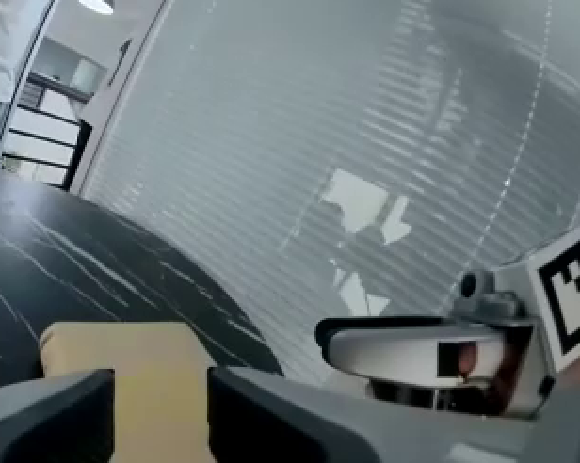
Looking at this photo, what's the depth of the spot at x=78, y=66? Around 2.401 meters.
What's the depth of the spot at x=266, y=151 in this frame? Around 0.595 meters.
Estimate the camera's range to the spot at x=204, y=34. Around 0.634 meters.
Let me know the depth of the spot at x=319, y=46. Around 0.574 meters.
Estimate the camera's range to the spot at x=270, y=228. Around 0.589 meters.
